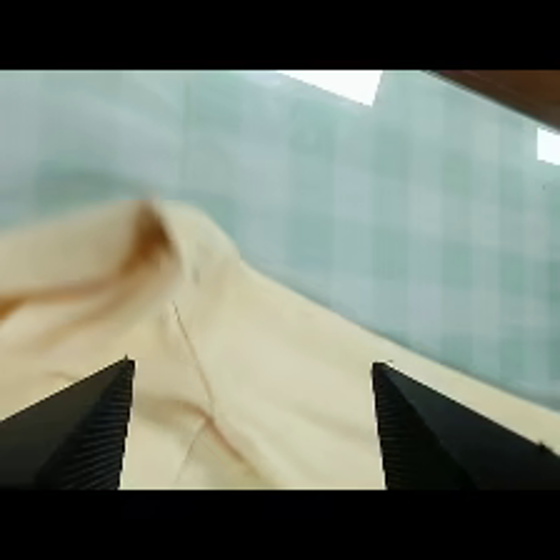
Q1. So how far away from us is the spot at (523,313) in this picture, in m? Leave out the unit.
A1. 0.529

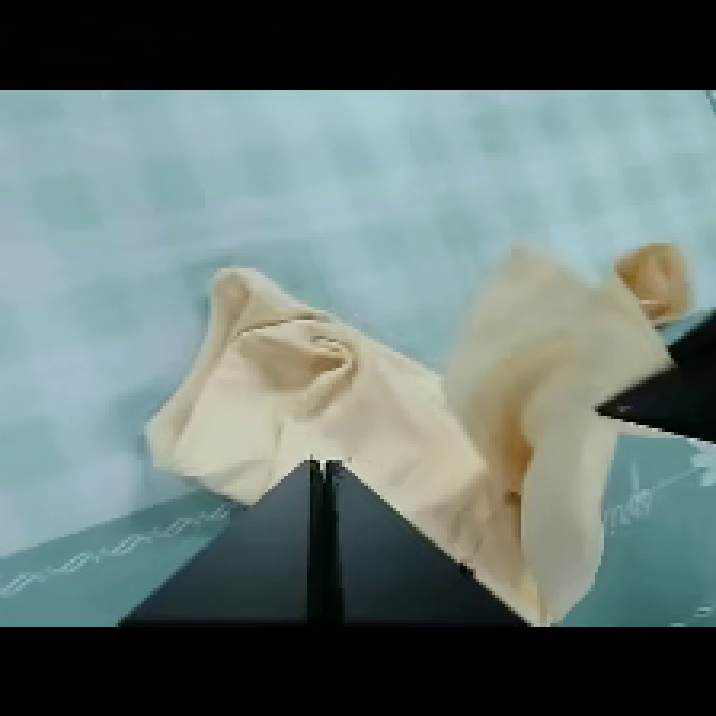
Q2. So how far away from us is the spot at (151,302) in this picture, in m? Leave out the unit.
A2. 0.537

